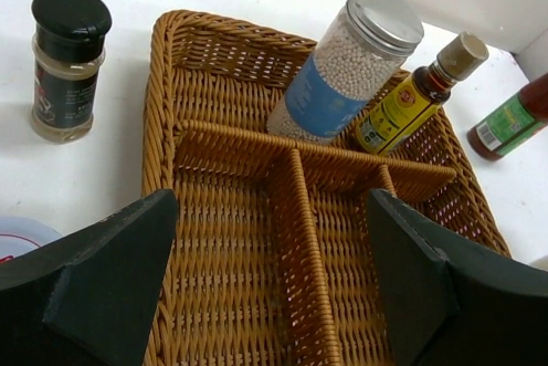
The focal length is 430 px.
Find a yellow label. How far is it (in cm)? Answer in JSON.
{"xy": [404, 108], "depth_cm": 36.3}
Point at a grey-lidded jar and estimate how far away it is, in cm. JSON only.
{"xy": [375, 33], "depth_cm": 27.8}
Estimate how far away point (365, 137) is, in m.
0.40
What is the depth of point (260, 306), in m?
0.29
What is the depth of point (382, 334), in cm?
32.2
